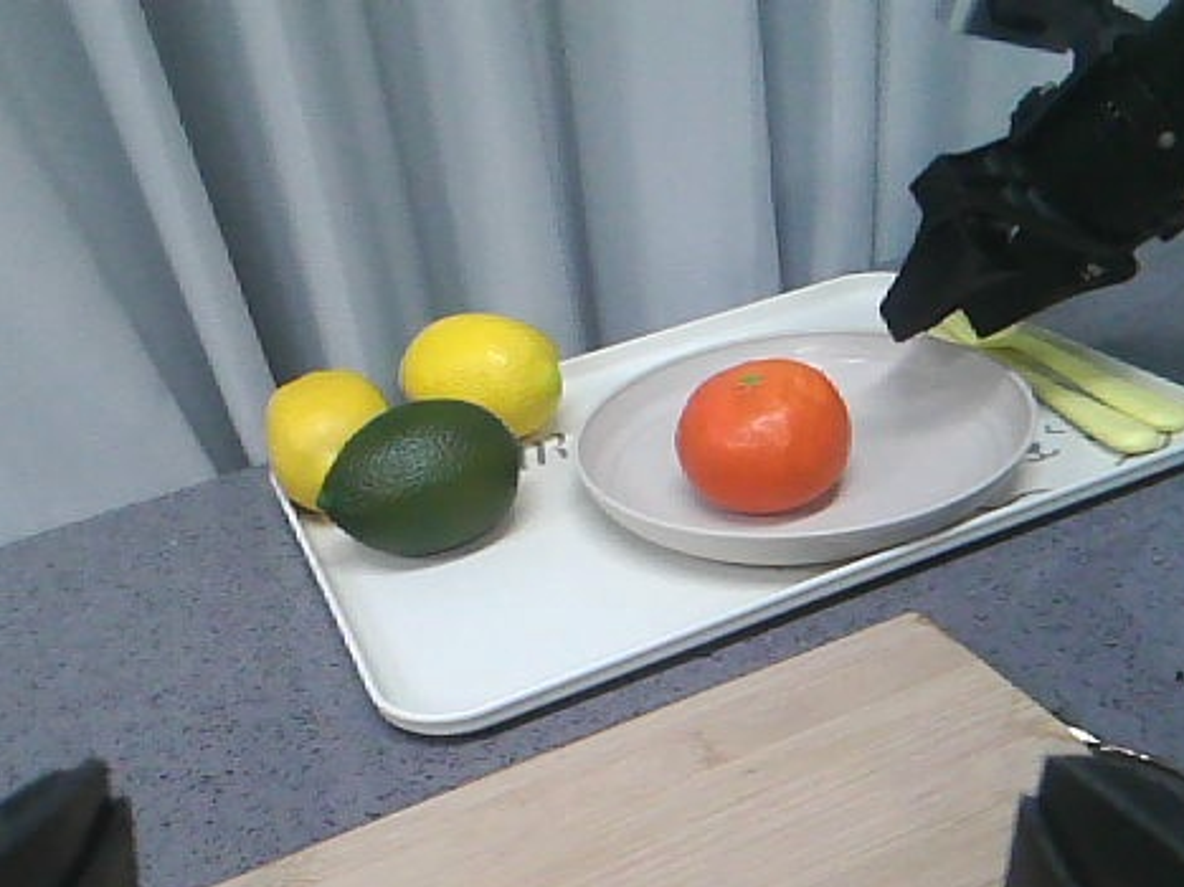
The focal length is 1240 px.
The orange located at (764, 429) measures 0.070m across.
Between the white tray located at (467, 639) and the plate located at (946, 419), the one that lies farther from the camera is the plate.
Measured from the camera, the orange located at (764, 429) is 0.491m away.
